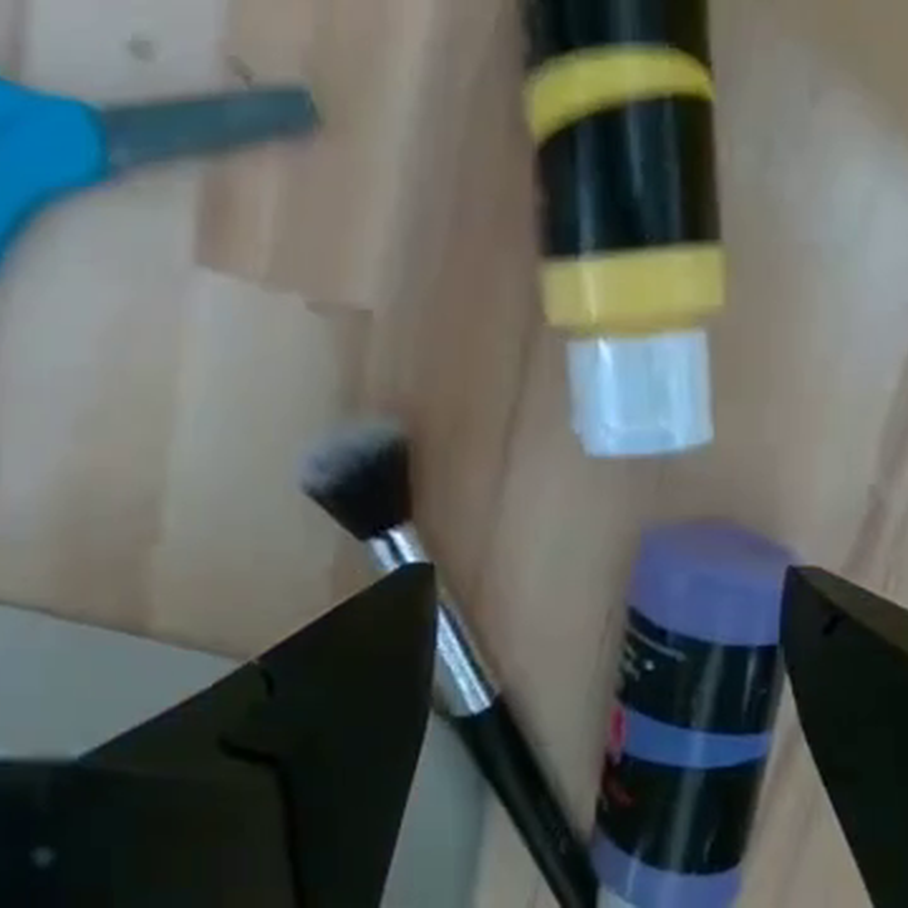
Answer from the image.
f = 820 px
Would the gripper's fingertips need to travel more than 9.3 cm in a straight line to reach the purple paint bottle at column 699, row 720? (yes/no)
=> No.
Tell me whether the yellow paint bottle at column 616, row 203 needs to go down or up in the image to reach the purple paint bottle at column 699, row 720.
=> Down.
